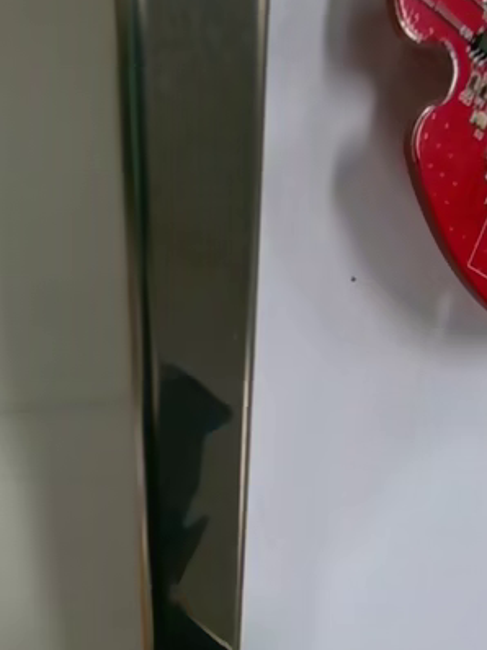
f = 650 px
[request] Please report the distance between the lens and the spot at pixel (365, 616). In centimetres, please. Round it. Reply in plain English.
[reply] The camera sees the spot at pixel (365, 616) at a depth of 17 centimetres.
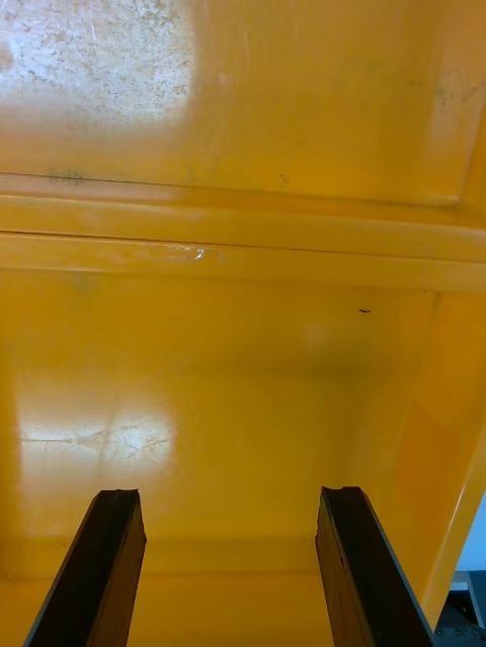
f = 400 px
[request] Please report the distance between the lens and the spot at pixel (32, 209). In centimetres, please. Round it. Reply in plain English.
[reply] The camera sees the spot at pixel (32, 209) at a depth of 16 centimetres.
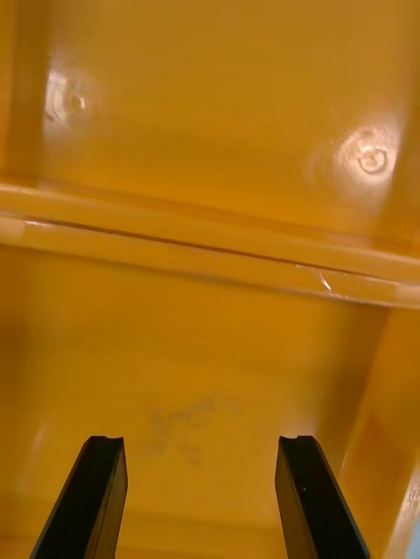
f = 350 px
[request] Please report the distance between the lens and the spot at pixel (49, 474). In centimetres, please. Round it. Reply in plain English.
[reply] The camera sees the spot at pixel (49, 474) at a depth of 29 centimetres.
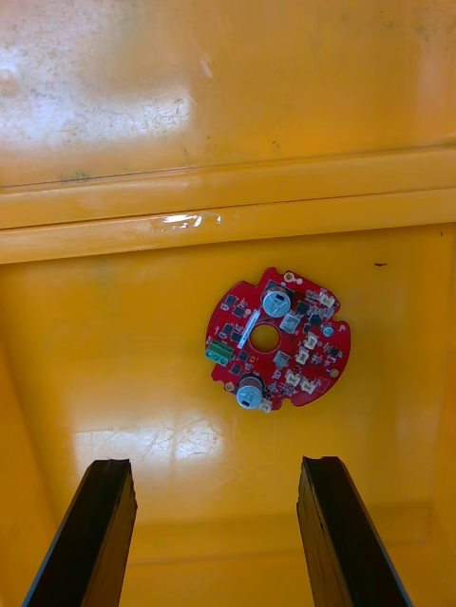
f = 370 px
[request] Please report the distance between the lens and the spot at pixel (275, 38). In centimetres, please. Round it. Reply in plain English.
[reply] The camera sees the spot at pixel (275, 38) at a depth of 20 centimetres.
